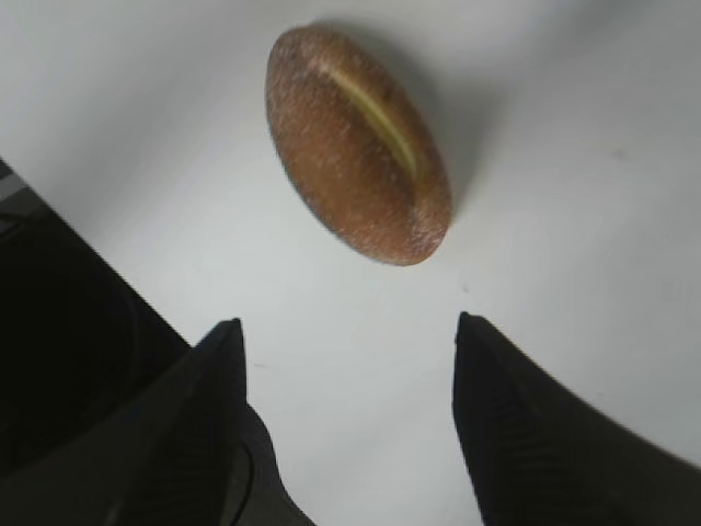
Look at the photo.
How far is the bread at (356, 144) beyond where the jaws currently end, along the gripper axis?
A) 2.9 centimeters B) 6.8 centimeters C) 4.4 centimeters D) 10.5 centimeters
D)
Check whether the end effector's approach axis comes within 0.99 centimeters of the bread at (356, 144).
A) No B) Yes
A)
